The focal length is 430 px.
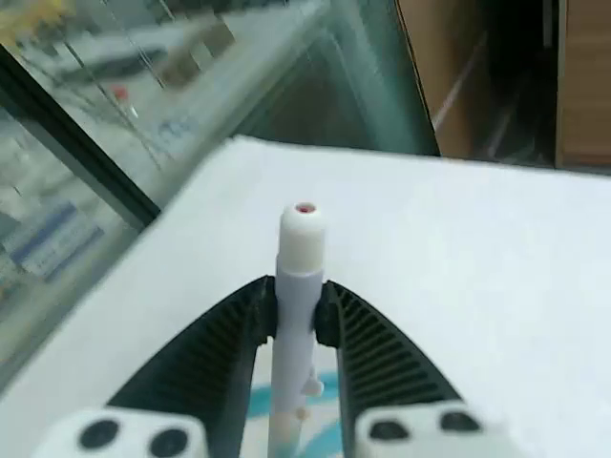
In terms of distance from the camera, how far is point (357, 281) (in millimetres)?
440

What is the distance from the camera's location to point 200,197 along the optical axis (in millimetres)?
627

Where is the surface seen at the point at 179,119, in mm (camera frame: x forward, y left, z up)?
(637, 199, 162)

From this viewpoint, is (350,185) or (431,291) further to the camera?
(350,185)

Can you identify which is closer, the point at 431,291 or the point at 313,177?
the point at 431,291

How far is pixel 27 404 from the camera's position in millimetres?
506

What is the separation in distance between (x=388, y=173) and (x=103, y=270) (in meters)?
0.42

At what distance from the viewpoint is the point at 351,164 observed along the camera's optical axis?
0.55 metres

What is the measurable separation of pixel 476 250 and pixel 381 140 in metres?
0.63

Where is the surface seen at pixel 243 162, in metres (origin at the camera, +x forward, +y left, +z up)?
(0.640, 0.106, 0.099)

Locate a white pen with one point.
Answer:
[298, 277]

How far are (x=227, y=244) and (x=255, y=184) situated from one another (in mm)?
101

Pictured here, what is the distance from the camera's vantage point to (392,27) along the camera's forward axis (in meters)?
0.91

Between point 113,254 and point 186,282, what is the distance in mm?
156

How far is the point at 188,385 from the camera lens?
0.09 meters

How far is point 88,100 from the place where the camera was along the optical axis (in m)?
0.54

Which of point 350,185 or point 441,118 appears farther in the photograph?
point 441,118

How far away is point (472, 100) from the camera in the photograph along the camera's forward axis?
4.105 ft
